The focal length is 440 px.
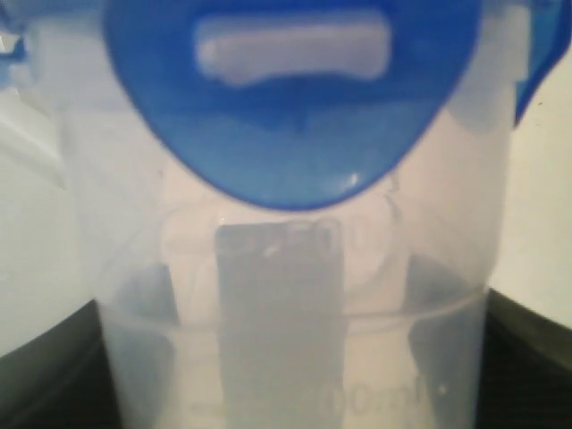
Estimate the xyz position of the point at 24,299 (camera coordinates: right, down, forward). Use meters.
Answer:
(-0.321, 0.131, 0.549)

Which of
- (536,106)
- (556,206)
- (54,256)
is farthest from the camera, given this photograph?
(54,256)

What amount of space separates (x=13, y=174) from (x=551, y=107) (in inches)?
27.34

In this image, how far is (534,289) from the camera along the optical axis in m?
0.194

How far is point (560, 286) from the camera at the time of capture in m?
0.187

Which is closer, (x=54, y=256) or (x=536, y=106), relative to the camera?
(x=536, y=106)

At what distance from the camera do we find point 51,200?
68.3cm

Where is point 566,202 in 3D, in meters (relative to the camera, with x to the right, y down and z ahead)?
(0.129, 0.004, 0.203)

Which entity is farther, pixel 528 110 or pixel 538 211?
pixel 528 110

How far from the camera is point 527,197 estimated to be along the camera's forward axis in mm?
220

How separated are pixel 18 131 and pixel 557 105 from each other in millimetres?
735

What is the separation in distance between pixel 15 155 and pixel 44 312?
0.903 feet

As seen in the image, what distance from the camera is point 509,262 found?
0.210 metres

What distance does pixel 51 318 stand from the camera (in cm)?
55.9

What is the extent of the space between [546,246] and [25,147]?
0.741 m

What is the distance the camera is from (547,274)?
193mm

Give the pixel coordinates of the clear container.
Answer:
(295,295)

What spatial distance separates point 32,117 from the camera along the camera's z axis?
0.725 metres
